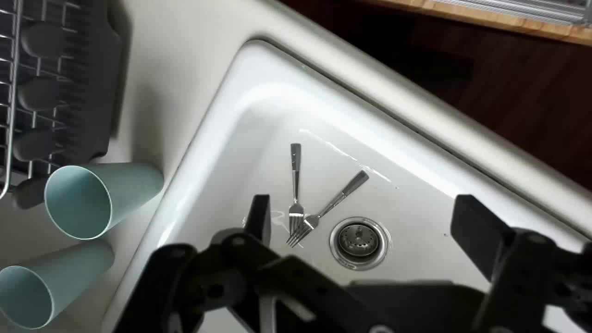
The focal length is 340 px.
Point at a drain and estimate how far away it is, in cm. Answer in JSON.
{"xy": [358, 238], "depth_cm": 68.0}
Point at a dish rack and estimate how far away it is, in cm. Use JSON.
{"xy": [83, 70], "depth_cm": 47.5}
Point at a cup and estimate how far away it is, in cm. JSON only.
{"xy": [95, 192], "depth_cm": 45.1}
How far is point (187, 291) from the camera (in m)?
0.10
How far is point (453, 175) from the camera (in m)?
0.41
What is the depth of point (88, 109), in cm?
48.6
